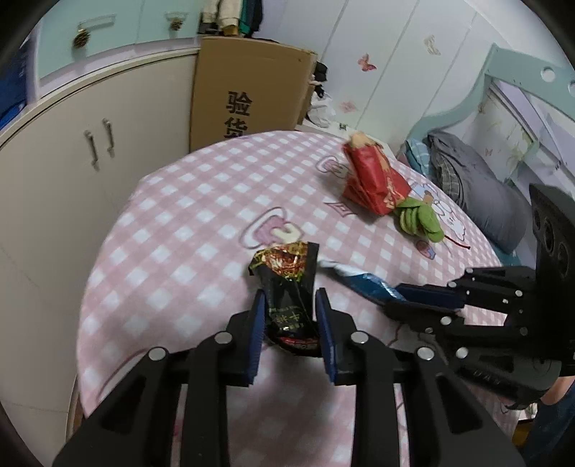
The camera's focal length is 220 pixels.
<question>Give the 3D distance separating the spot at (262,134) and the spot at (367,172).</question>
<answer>roughly 6.3 inches</answer>
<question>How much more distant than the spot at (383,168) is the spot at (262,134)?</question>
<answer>roughly 2.9 inches</answer>
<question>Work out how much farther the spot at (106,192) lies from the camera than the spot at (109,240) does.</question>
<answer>roughly 14.4 inches</answer>
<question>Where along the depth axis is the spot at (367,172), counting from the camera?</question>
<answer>roughly 7.5 inches</answer>
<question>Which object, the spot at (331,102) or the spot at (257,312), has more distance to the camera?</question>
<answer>the spot at (331,102)</answer>
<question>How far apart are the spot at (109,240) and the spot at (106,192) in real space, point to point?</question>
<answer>roughly 22.7 inches</answer>
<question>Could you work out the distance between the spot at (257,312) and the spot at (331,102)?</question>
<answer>roughly 55.6 inches</answer>
